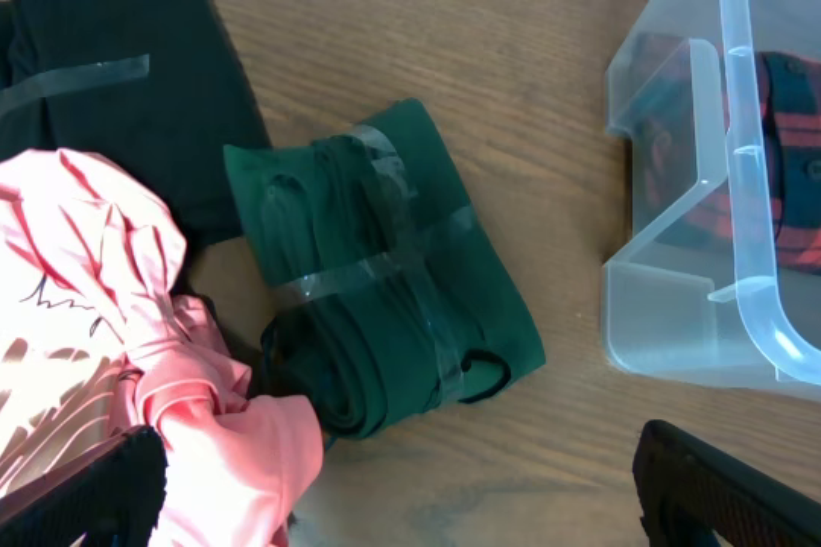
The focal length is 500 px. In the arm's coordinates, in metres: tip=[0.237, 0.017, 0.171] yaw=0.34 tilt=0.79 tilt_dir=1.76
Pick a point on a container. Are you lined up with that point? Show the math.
Container: at (722, 319)
Going straight down, the gripper lands at: (338, 443)
Error right in the picture ≈ 0.147 m
Error up in the picture ≈ 0.048 m
Picture right, in the arm's axes = (cos(yaw), sin(yaw)) = (cos(0.34), sin(0.34)) = (0.943, 0.333)
Picture up, in the arm's axes = (-sin(yaw), cos(yaw)) = (-0.333, 0.943)
Move = error right × picture right + error up × picture up = 0.147 × (0.943, 0.333) + 0.048 × (-0.333, 0.943) = (0.123, 0.094) m
New position = tip + move = (0.237, 0.017) + (0.123, 0.094) = (0.360, 0.111) m
Distance to move = √(0.123² + 0.094²) = 0.155 m
Lined up (within 0.02 m)? 0.155 ≥ 0.02, so no
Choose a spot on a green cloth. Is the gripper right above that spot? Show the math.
Green cloth: at (316, 202)
Going straight down, the gripper lands at: (338, 443)
Error right in the picture ≈ -0.017 m
Error up in the picture ≈ 0.112 m
Picture right, in the arm's axes = (cos(yaw), sin(yaw)) = (cos(0.34), sin(0.34)) = (0.943, 0.333)
Picture up, in the arm's axes = (-sin(yaw), cos(yaw)) = (-0.333, 0.943)
Move = error right × picture right + error up × picture up = -0.017 × (0.943, 0.333) + 0.112 × (-0.333, 0.943) = (-0.053, 0.100) m
New position = tip + move = (0.237, 0.017) + (-0.053, 0.100) = (0.184, 0.117) m
Distance to move = √((-0.053)² + 0.100²) = 0.113 m
Lined up (within 0.02 m)? 0.113 ≥ 0.02, so no
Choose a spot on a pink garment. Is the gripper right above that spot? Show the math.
Pink garment: at (57, 354)
Going straight down, the gripper lands at: (338, 443)
Error right in the picture ≈ -0.129 m
Error up in the picture ≈ 0.036 m
Picture right, in the arm's axes = (cos(yaw), sin(yaw)) = (cos(0.34), sin(0.34)) = (0.943, 0.333)
Picture up, in the arm's axes = (-sin(yaw), cos(yaw)) = (-0.333, 0.943)
Move = error right × picture right + error up × picture up = -0.129 × (0.943, 0.333) + 0.036 × (-0.333, 0.943) = (-0.134, -0.009) m
New position = tip + move = (0.237, 0.017) + (-0.134, -0.009) = (0.103, 0.008) m
Distance to move = √((-0.134)² + (-0.009)²) = 0.134 m
Lined up (within 0.02 m)? 0.134 ≥ 0.02, so no
